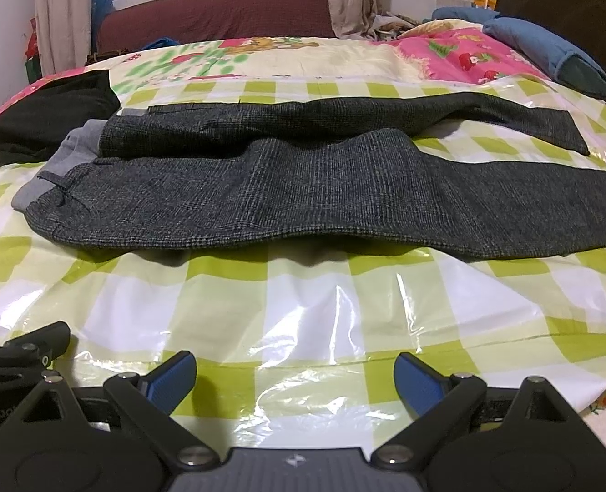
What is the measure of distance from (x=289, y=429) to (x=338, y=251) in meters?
0.127

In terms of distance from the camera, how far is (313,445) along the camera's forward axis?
132mm

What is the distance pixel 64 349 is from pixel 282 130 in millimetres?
286

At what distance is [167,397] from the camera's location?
9.7cm

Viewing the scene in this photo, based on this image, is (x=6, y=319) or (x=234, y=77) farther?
(x=234, y=77)

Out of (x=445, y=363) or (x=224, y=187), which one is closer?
(x=445, y=363)

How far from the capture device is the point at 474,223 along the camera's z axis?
266 millimetres

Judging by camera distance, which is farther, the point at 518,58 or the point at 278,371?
the point at 518,58

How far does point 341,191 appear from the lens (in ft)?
0.954

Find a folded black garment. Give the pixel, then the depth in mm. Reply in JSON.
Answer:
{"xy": [54, 111], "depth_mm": 404}

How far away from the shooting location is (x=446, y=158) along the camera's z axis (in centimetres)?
37.4

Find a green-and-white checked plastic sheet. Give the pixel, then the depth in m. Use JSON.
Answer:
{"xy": [299, 297], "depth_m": 0.200}

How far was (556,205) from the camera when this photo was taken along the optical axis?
294 millimetres

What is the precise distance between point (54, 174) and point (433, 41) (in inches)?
37.77

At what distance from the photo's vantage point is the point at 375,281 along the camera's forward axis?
0.206 metres

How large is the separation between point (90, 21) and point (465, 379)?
2639 millimetres

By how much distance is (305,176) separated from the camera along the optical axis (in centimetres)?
31.5

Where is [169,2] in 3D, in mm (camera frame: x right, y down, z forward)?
(-842, -1615, 1671)

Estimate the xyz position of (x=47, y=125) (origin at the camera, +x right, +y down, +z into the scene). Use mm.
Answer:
(-381, -193, 380)
